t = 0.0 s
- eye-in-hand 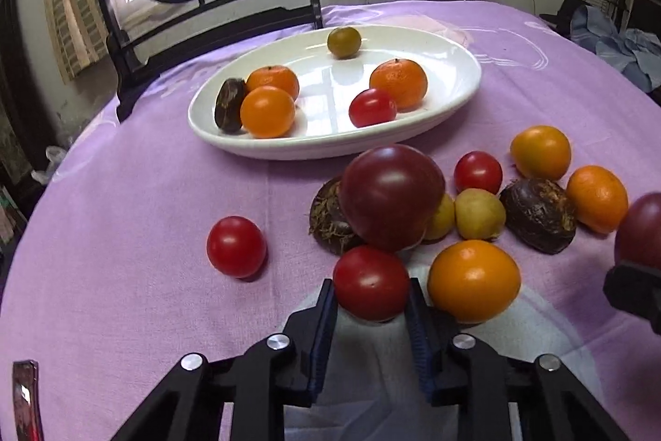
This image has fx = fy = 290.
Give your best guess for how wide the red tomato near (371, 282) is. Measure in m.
0.031 metres.
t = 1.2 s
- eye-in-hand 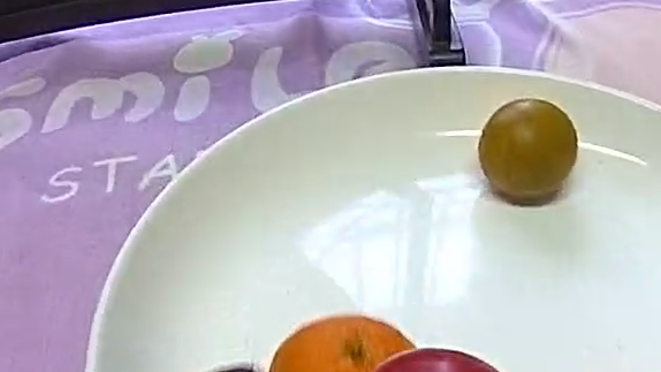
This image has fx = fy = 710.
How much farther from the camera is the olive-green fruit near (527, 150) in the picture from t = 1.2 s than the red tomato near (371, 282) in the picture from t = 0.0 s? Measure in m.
0.157 metres.
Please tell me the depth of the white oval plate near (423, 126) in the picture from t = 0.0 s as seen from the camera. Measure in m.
0.160 metres.
